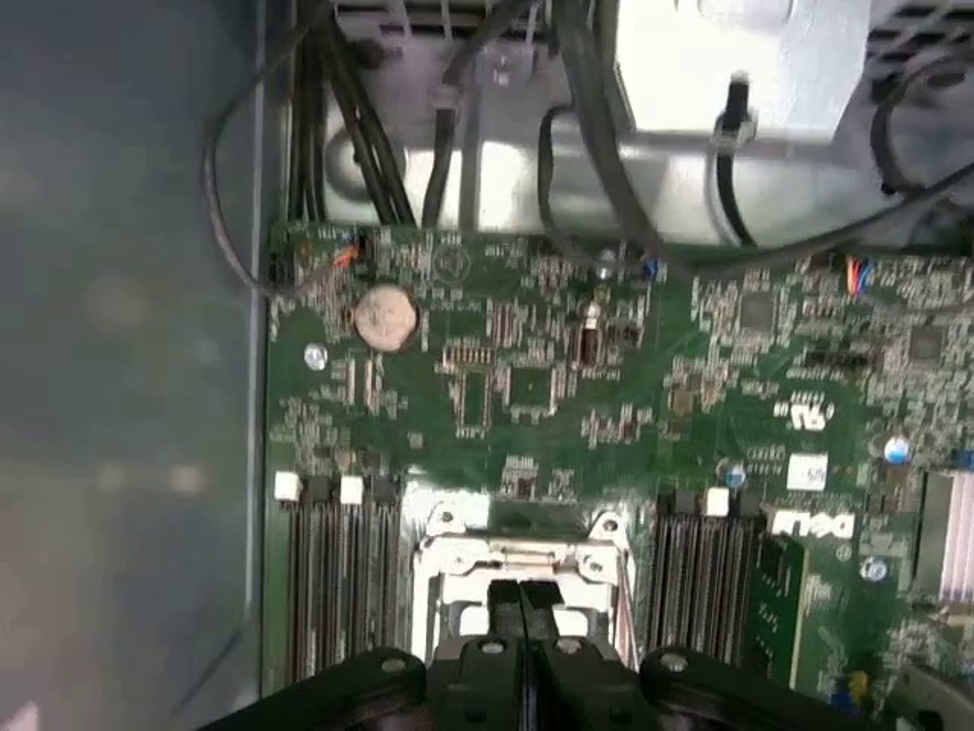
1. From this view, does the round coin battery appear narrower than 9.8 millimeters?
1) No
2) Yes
1)
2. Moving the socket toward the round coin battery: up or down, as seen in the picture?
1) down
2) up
2)
